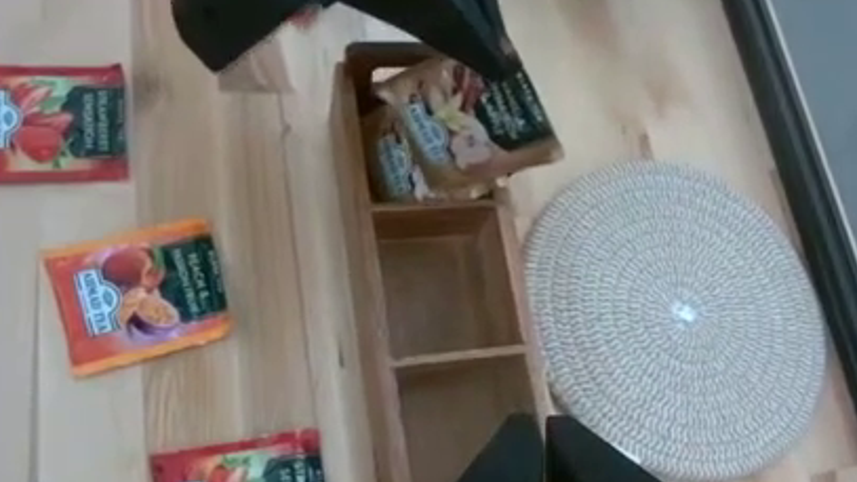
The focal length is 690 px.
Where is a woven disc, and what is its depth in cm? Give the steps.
Position in the image: (672, 297)
Opposite edges: (638, 163), (717, 478)
Size in the image = √((717 − 638)² + (478 − 163)²) = 325 px
True size ≈ 19.3 cm
Depth = focal length × true size ÷ size in the image = 690 × 19.3 ÷ 325 = 41.0 cm
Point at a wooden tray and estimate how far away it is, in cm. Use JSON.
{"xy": [439, 293], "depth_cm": 36.5}
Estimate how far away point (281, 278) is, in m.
0.351
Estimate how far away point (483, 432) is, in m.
0.346
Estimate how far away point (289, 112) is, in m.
0.382
